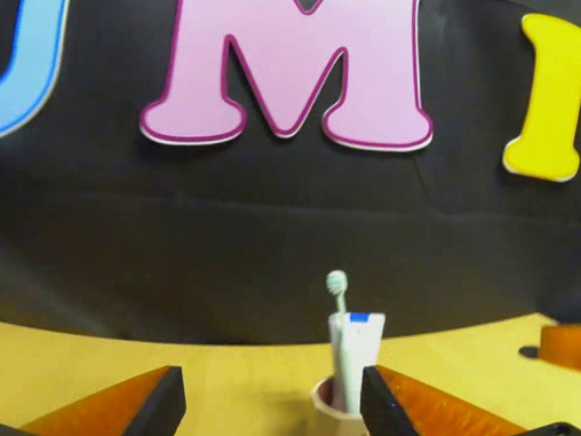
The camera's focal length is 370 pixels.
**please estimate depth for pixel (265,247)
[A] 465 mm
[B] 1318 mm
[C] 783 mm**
A

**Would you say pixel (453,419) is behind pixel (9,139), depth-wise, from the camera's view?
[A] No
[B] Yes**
A

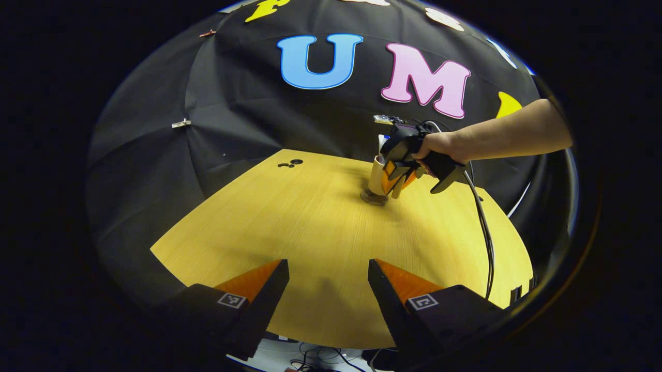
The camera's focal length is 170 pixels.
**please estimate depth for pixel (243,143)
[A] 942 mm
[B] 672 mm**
B

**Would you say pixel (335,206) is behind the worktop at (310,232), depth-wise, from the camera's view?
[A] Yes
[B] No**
A

